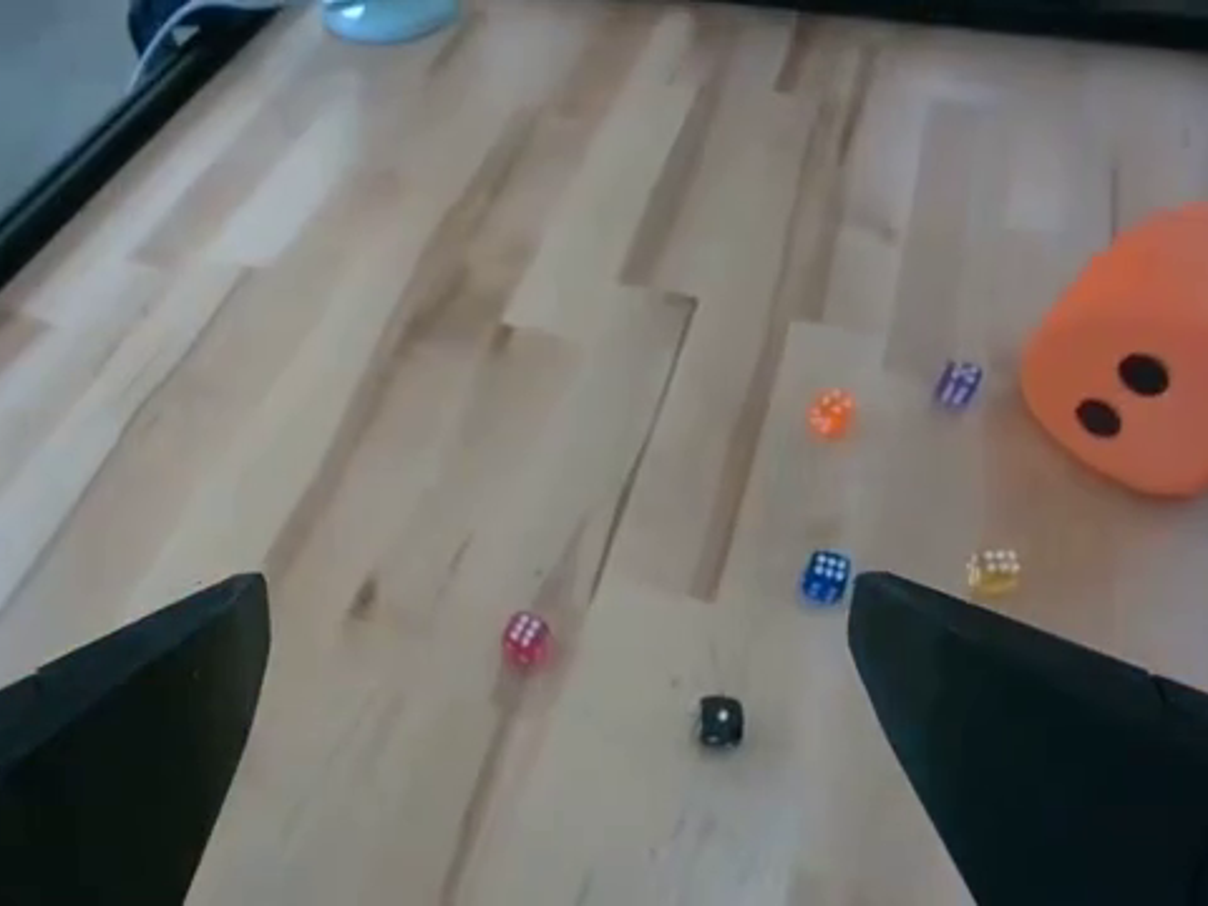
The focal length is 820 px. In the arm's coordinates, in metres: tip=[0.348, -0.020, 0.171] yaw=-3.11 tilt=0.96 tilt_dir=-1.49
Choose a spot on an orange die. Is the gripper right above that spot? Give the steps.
Orange die: pixel (831, 406)
Going straight down, the gripper lands at: (569, 848)
Gap right in the image ≈ 0.119 m
Gap up in the image ≈ 0.165 m
Image right, in the arm's axes = (cos(yaw), sin(yaw)) = (cos(-3.11), sin(-3.11)) = (-1.000, -0.032)
Image up, in the arm's axes = (-sin(yaw), cos(yaw)) = (0.032, -1.000)
Move = gap right * image right + gap up * image up = 0.119 * (-1.000, -0.032) + 0.165 * (0.032, -1.000) = (-0.114, -0.169) m
Target = tip + move = (0.348, -0.020) + (-0.114, -0.169) = (0.234, -0.189) m
Length of the move = sqrt((-0.114)^2 + (-0.169)^2) = 0.204 m
Lined up (within 0.02 m)? 0.204 >= 0.02, so no
